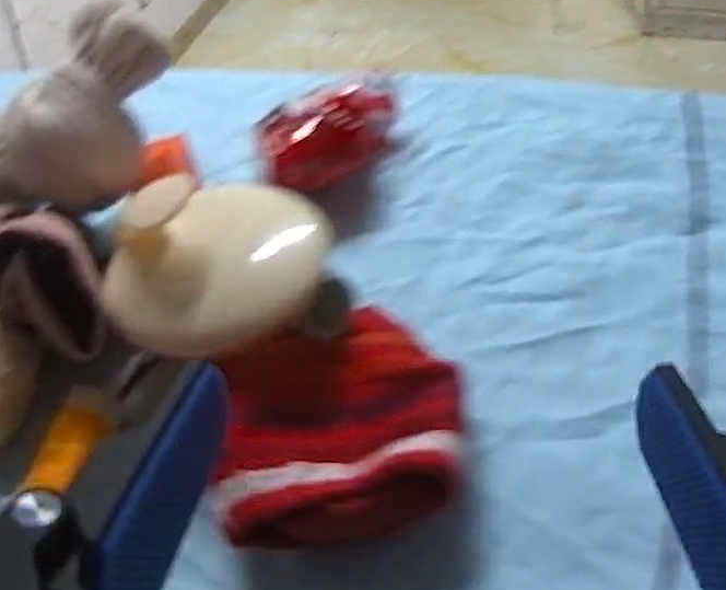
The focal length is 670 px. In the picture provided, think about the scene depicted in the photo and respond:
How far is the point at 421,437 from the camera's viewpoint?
0.154m

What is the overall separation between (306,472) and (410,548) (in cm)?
3.4

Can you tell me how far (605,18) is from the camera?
1.853 metres

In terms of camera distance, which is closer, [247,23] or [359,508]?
[359,508]

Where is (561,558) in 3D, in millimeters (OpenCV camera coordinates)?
(47, 66, 152)

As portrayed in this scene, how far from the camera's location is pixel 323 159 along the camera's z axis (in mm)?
238

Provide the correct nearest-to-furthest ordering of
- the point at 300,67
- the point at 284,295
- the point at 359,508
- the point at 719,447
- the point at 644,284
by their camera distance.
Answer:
the point at 719,447 → the point at 359,508 → the point at 284,295 → the point at 644,284 → the point at 300,67

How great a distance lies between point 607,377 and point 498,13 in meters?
1.997

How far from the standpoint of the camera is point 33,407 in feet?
0.665

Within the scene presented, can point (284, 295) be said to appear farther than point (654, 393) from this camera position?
Yes

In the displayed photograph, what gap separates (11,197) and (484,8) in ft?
6.618

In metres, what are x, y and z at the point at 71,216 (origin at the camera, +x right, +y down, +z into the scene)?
(-0.104, -0.025, 0.222)

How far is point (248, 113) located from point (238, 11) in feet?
7.023

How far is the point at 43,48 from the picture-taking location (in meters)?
1.367

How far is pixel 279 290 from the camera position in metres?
0.169

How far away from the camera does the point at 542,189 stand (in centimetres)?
24.3

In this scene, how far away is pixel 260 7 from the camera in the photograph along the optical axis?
2200 millimetres

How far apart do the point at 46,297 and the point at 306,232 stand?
78 millimetres

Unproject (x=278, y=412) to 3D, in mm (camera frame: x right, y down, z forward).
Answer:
(-22, 30, 169)

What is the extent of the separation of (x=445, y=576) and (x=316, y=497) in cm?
3.8

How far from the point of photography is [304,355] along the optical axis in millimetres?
179

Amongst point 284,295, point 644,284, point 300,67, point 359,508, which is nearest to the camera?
point 359,508
